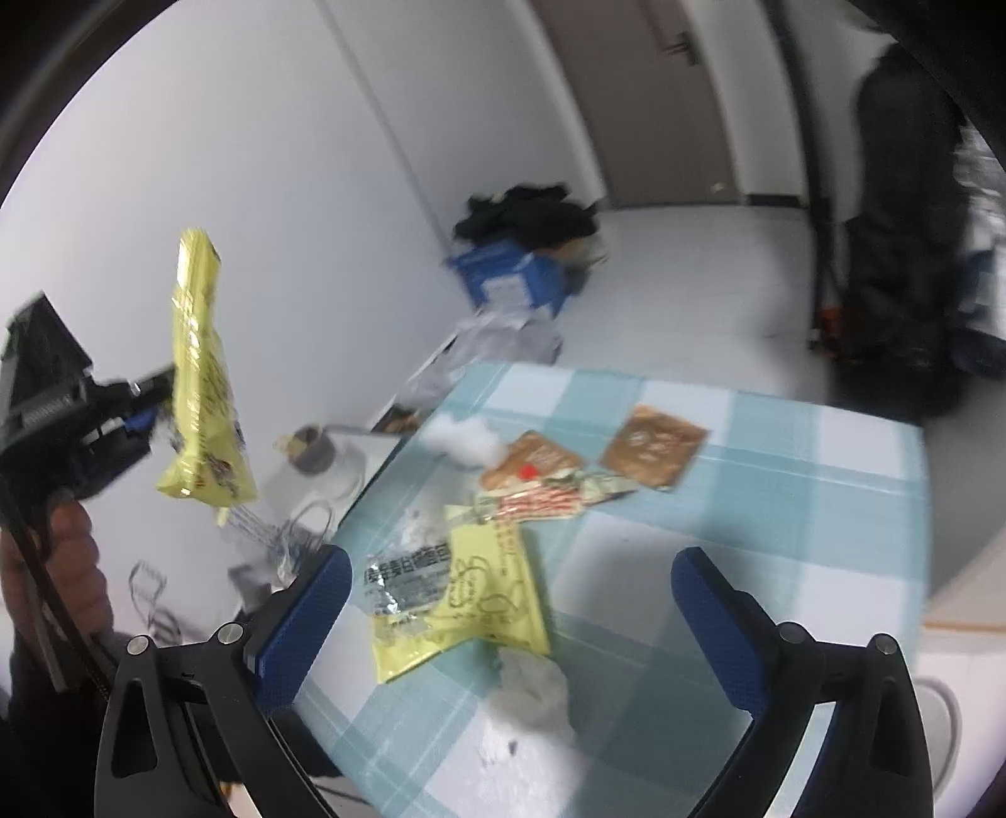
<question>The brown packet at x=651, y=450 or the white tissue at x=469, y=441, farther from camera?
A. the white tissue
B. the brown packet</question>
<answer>A</answer>
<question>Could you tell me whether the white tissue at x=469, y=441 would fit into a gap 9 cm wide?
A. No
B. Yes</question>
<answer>B</answer>
